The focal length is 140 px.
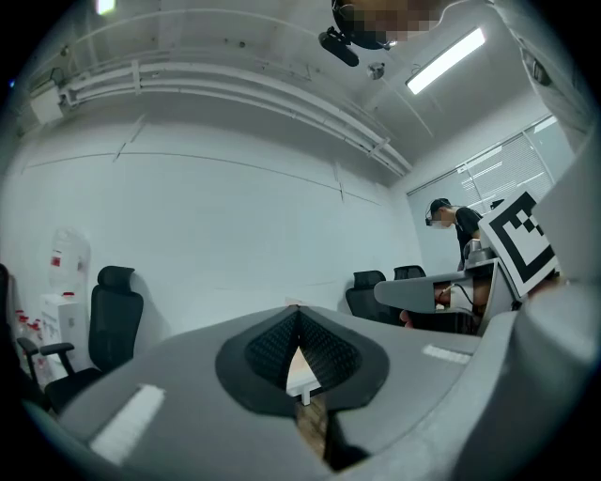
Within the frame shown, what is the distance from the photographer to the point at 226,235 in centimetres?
99.8

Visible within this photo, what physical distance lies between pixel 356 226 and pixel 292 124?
1750 millimetres

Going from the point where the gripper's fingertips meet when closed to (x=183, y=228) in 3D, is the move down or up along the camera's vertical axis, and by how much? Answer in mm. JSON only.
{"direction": "up", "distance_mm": 120}

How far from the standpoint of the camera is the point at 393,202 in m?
2.382

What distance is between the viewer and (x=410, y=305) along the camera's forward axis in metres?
0.102

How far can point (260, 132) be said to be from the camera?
1444mm

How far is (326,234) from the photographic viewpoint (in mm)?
1437

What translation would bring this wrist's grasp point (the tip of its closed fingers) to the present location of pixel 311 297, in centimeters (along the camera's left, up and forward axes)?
(-9.3, -46.2, 105.9)

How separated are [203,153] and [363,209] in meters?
2.028

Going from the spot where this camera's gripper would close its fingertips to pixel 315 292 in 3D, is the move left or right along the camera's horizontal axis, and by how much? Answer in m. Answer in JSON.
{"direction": "right", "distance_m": 0.137}

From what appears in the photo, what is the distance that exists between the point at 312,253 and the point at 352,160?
6.305 feet

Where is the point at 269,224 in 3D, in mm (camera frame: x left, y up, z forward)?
(260, 110, 1180)

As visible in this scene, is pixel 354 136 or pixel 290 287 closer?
pixel 290 287

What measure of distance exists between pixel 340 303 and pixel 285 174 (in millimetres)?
1436

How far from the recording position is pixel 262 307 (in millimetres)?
969

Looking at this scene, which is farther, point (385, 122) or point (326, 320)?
point (385, 122)

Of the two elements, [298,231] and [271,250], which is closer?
[271,250]

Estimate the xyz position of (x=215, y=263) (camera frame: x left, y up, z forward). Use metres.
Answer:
(0.597, -0.182, 0.911)

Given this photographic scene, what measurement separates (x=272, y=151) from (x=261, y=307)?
1.564 m

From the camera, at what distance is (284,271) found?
1.126 metres

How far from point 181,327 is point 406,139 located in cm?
407.9

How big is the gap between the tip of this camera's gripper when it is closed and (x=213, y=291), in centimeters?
100.5

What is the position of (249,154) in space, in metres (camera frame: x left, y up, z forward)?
(0.516, 0.858, 1.286)

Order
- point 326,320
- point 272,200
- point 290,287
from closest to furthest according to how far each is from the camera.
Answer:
point 326,320 < point 290,287 < point 272,200

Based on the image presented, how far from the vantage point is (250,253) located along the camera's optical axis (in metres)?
1.046

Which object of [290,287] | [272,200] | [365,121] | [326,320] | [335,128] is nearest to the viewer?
[326,320]

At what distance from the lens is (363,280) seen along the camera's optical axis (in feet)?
4.317
